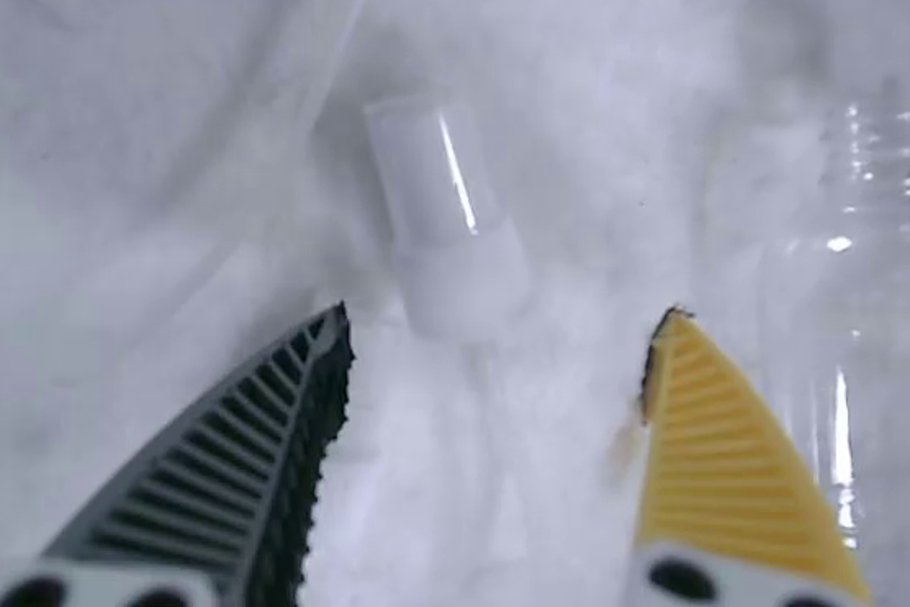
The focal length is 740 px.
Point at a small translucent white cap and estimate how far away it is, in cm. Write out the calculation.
Pixel: (462, 270)
Edge pixels: (427, 97), (476, 339)
Size in the image = sqrt((476 - 427)^2 + (339 - 97)^2) = 247 px
Actual size: about 4.8 cm
Depth = focal length * actual size / size in the image = 740 * 4.8 / 247 = 14.4 cm
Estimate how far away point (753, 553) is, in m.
0.080
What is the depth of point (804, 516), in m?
0.083
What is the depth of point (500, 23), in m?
0.133
